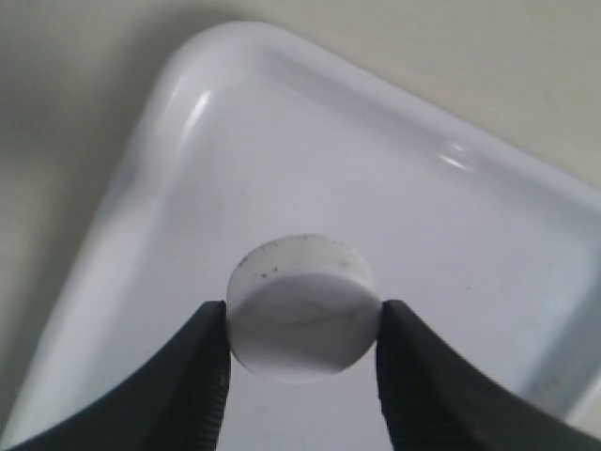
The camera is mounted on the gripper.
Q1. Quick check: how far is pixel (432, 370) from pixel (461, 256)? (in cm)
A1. ~10.0 cm.

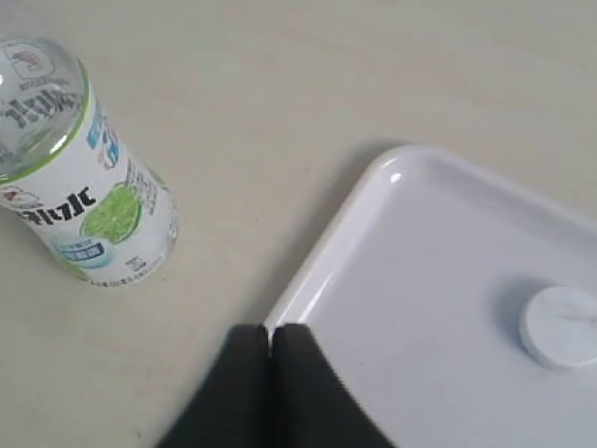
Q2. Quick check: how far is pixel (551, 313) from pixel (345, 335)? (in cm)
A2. ~10.1 cm.

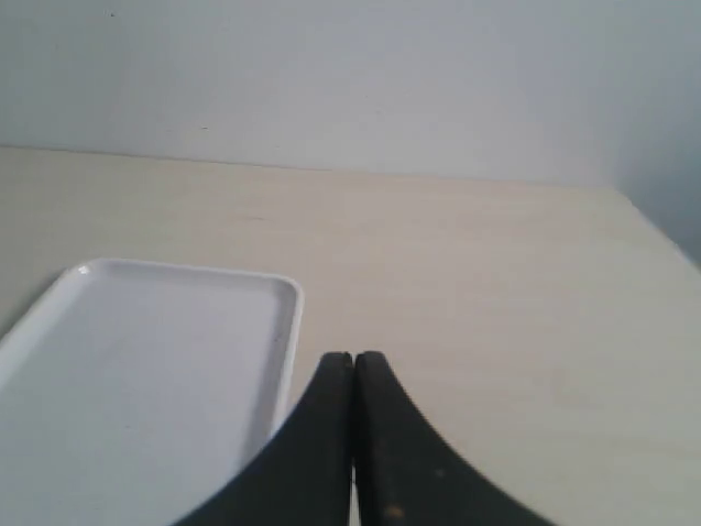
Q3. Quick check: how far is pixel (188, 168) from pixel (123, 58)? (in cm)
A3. ~14.0 cm.

